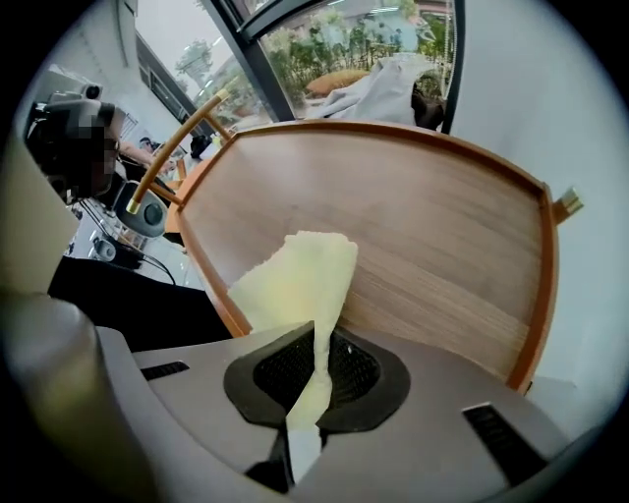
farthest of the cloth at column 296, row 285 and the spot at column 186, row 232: spot at column 186, row 232
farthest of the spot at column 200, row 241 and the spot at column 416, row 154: spot at column 200, row 241
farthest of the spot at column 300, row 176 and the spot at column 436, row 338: spot at column 300, row 176
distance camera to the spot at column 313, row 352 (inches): 4
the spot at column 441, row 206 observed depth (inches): 4
